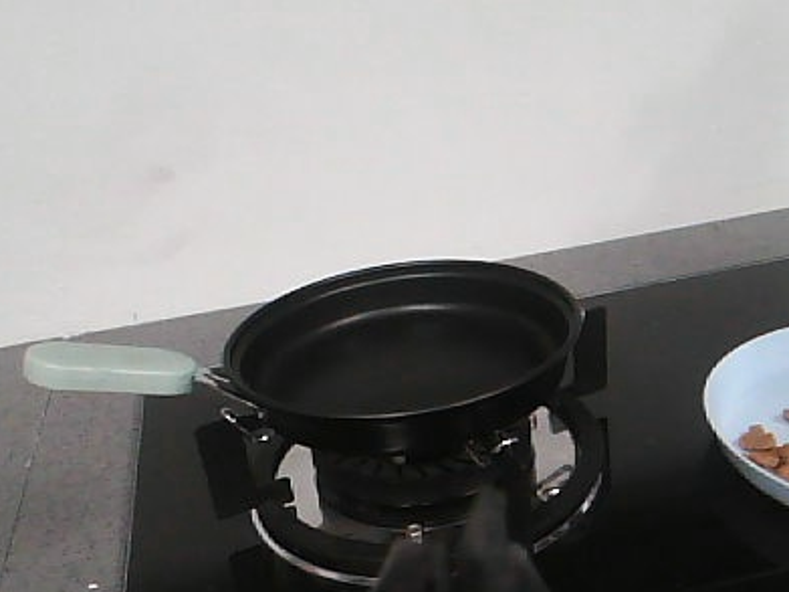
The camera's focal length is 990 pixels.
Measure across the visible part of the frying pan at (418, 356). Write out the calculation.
Real span ~ 21.4 cm
Edge pixels: (25, 358), (566, 358)
Apparent span = 566 - 25 = 541 px
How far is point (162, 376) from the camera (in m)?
0.40
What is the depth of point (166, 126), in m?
0.66
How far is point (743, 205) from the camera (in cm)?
78.6
